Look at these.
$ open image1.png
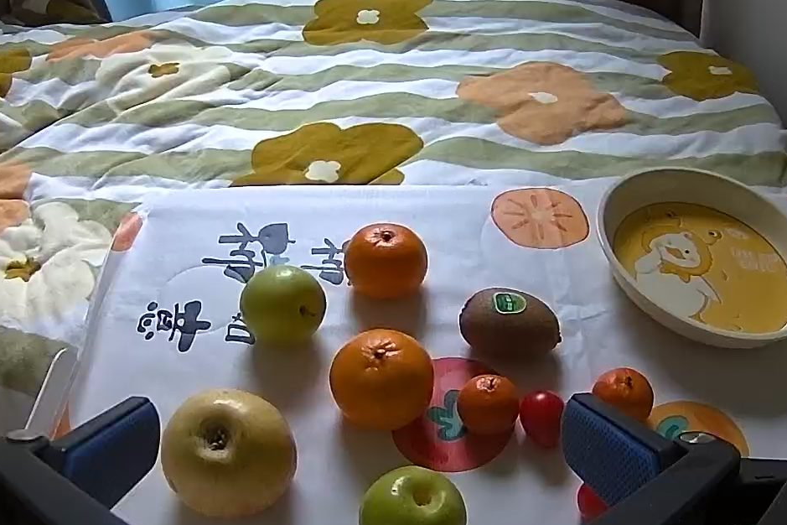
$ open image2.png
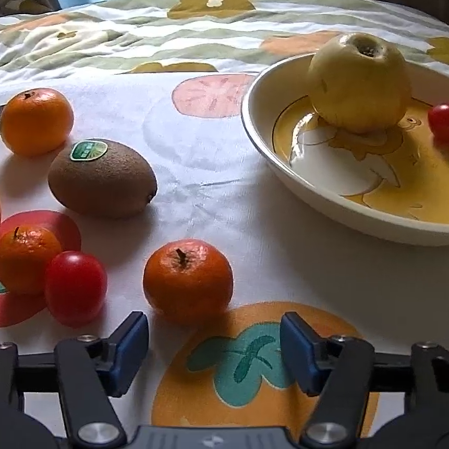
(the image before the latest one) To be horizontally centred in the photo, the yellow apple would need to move right.
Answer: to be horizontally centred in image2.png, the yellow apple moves left.
